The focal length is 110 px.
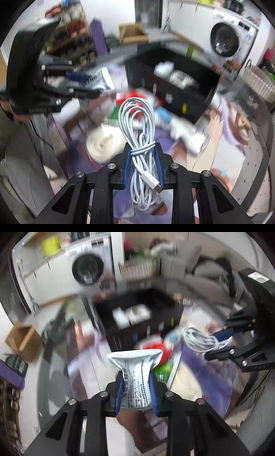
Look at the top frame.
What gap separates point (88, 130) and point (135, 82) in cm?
14.6

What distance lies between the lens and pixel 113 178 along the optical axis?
0.225 ft

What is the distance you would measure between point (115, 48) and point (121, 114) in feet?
4.30

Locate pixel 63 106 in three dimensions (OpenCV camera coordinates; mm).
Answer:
(-97, -10, 116)

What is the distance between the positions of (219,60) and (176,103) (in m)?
1.38

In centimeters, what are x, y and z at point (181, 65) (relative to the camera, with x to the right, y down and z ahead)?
(11.0, -12.1, 23.9)

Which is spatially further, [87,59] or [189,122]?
[87,59]

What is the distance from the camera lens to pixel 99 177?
63 millimetres

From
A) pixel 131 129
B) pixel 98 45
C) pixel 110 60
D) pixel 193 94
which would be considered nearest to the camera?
pixel 131 129

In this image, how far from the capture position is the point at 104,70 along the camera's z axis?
0.18 m

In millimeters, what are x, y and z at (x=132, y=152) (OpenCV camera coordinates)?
(-6, 40, 101)

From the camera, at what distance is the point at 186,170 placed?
6.7cm

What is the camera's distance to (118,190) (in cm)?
13.8

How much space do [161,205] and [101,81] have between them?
0.23m

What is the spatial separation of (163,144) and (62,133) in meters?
0.22

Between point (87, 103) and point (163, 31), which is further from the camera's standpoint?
point (163, 31)

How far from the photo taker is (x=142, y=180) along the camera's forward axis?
8.7cm

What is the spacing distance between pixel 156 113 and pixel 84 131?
0.15 m

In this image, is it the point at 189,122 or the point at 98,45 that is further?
the point at 98,45

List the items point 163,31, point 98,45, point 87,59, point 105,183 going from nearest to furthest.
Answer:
1. point 105,183
2. point 98,45
3. point 87,59
4. point 163,31

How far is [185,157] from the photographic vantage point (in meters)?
0.16

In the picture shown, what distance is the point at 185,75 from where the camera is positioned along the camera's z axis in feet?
0.80

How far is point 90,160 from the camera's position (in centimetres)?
16.7
